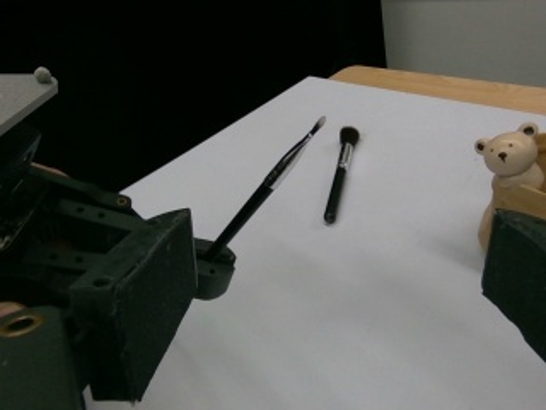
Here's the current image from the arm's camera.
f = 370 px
Camera distance of the point at 319,96?
[A] 28 centimetres [B] 57 centimetres [C] 113 centimetres
[B] 57 centimetres
Camera distance of the point at 365,229?
[A] 112 centimetres [B] 49 centimetres [C] 74 centimetres [D] 32 centimetres
[D] 32 centimetres
Work out how far the point at 292,195 is from the camera's viewpoint.
[A] 103 centimetres [B] 25 centimetres [C] 64 centimetres [D] 40 centimetres
[D] 40 centimetres
The point at 540,303: more than 10 centimetres from the lens or not?
[A] No [B] Yes
[A] No
The point at 301,320 or the point at 96,250: which one is nearer the camera?
[A] the point at 96,250 [B] the point at 301,320
[A] the point at 96,250
Find the depth of the point at 499,369.
[A] 20 centimetres [B] 44 centimetres
[A] 20 centimetres
